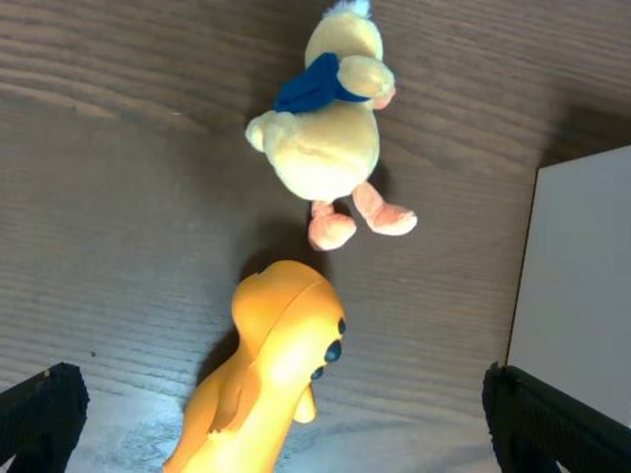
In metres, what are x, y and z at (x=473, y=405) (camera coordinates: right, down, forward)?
(0.114, 0.122, 0.317)

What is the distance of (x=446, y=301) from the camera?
1.032 feet

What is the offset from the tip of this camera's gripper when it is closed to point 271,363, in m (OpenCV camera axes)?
(-0.015, 0.032, 0.128)

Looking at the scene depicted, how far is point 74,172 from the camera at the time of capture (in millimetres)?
266

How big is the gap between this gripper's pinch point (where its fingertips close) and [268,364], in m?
0.133

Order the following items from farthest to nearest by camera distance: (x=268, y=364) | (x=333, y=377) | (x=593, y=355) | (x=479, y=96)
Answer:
1. (x=479, y=96)
2. (x=333, y=377)
3. (x=593, y=355)
4. (x=268, y=364)

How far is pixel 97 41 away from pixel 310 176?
0.173 meters

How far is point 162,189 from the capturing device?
27.7cm

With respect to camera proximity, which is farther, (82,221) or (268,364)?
(82,221)

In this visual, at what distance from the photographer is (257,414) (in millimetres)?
215

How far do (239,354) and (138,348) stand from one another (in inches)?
3.21

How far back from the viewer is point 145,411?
0.271m

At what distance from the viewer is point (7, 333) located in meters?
0.255

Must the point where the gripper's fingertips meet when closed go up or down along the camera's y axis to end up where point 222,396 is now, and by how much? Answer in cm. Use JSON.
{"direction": "down", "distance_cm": 4.9}

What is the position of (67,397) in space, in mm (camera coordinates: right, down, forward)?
(-53, 35, 87)

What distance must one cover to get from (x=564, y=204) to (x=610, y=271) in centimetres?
6.2

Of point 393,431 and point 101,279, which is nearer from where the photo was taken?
point 101,279

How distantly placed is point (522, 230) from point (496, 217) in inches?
0.91

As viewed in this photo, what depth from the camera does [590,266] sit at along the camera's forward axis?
0.862 ft

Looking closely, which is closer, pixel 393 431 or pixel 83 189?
pixel 83 189

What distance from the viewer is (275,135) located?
235 millimetres

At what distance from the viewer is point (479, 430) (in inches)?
12.48

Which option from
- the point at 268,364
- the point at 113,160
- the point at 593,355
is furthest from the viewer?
the point at 113,160

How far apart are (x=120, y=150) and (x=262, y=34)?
0.126 meters

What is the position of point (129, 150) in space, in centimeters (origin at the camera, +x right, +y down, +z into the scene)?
(-12.3, -5.7, 27.3)

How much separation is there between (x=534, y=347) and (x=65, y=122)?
0.346 metres

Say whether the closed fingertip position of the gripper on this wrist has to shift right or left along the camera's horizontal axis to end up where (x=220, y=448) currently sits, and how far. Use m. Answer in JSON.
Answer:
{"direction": "left", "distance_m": 0.038}
